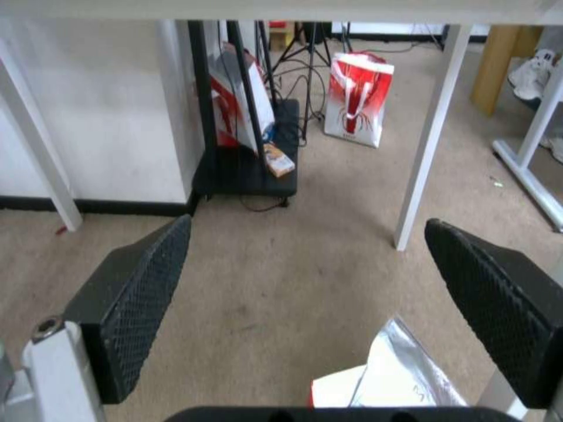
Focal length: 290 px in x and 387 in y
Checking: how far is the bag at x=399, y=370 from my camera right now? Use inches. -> 19.4 inches
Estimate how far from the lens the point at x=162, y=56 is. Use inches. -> 33.8 inches
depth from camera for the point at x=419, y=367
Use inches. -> 19.0 inches
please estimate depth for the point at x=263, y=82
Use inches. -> 45.1 inches
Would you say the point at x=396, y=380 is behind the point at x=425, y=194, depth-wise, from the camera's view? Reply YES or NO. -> NO
